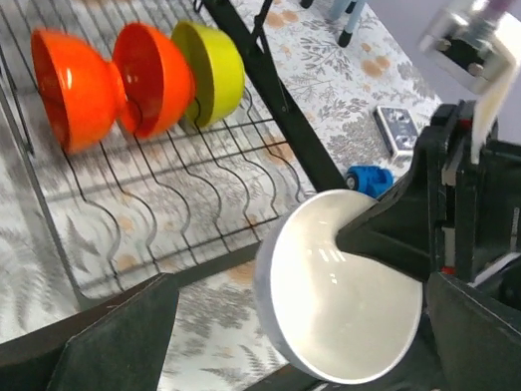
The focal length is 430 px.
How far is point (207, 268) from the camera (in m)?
0.382
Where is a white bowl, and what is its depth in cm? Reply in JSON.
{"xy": [339, 305], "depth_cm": 30.2}
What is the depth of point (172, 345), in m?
0.389
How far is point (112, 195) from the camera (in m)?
0.435
